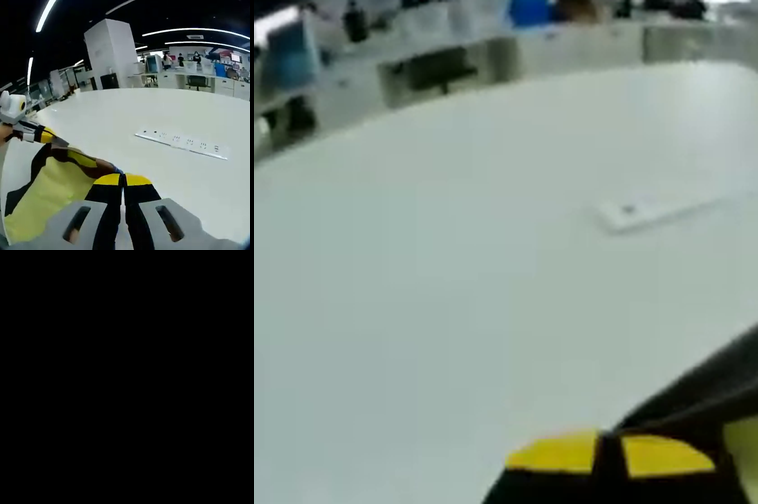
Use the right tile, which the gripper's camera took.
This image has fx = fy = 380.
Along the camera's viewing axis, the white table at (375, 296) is 31.4 centimetres out.
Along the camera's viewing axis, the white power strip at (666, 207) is 34.6 centimetres out.
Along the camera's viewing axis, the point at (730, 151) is 42.8 centimetres out.
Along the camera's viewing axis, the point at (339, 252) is 37.8 centimetres out.
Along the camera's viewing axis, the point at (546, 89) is 71.6 centimetres out.
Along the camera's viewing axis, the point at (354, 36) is 525.8 centimetres out.
